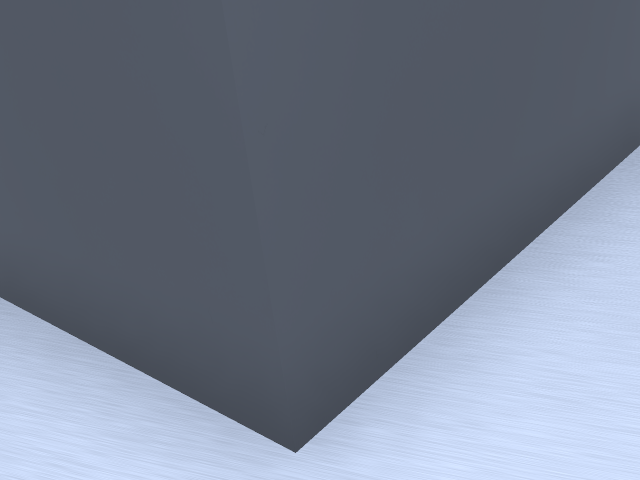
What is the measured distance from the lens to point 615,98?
0.345 metres

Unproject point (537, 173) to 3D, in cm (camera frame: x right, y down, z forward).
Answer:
(8.3, -2.5, 30.1)

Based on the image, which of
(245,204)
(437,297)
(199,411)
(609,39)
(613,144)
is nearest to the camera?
(245,204)

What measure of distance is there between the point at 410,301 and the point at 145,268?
0.083m

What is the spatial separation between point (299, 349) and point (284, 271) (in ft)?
0.081

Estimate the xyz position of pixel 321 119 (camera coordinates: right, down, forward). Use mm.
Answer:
(0, -30, 197)

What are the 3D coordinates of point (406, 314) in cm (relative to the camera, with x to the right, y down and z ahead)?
(2.7, 2.4, 25.0)

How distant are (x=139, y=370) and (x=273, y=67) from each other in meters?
0.128

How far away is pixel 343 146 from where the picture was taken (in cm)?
20.6

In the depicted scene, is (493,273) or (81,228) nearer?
(81,228)

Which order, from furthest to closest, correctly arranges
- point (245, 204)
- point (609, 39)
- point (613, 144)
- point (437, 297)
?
point (613, 144) → point (609, 39) → point (437, 297) → point (245, 204)

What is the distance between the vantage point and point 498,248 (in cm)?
29.0

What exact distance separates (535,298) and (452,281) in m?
0.032

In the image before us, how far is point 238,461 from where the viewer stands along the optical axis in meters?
0.221

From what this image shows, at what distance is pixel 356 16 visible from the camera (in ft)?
0.650

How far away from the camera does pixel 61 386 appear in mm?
261

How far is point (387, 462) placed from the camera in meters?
0.214

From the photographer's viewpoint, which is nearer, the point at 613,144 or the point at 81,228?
the point at 81,228

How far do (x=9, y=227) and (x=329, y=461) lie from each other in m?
0.148

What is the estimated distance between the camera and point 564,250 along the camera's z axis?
303 mm

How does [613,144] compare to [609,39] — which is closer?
[609,39]

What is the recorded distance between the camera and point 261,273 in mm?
196
